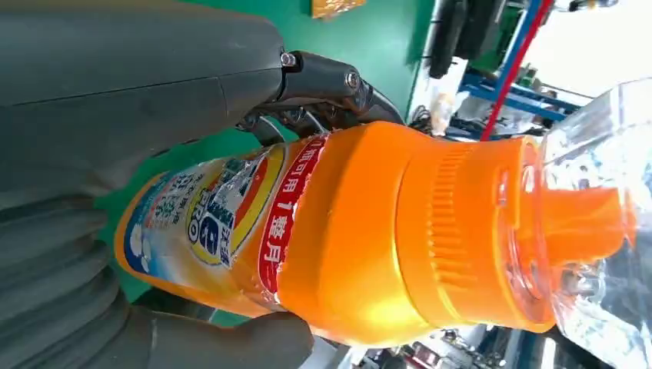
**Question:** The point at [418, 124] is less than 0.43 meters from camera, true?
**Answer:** No

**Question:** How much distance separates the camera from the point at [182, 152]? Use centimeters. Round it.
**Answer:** 30

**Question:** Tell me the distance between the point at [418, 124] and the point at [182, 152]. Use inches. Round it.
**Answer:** 23

